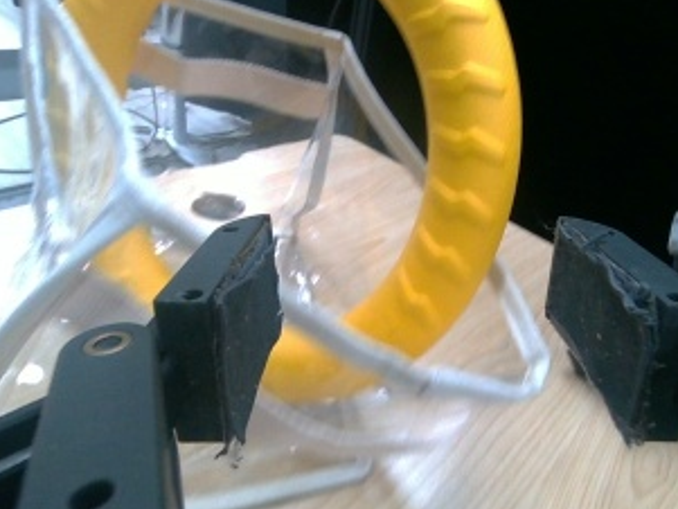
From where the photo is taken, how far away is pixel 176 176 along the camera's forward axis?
528mm

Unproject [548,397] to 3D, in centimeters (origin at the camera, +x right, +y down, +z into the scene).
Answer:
(15.2, 10.4, 34.1)

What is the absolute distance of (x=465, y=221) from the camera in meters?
0.18

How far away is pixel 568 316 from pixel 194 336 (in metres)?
0.07

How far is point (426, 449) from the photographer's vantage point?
29.5cm

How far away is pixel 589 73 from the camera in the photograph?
102.9 cm

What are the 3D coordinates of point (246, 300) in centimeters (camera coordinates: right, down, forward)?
(-1.6, 0.8, 8.9)

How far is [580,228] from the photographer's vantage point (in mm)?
98

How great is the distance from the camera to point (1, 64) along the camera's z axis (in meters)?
1.50

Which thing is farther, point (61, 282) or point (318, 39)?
point (318, 39)

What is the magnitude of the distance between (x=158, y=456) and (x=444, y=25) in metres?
0.17

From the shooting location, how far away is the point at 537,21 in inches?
41.91

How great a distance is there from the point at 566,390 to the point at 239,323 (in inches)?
13.15

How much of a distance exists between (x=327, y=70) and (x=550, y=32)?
95.7 cm

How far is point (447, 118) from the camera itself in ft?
0.59

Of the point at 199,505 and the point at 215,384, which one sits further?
the point at 199,505

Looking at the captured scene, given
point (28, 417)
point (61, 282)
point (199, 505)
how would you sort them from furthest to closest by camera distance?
point (199, 505), point (61, 282), point (28, 417)

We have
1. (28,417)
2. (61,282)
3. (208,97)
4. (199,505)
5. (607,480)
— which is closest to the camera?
(28,417)

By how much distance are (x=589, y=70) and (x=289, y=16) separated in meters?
0.99

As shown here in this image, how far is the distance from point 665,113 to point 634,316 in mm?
1133

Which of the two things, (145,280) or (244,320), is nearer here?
(244,320)

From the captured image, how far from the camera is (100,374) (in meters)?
0.07

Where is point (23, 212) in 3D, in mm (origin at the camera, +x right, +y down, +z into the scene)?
(-266, -35, 435)
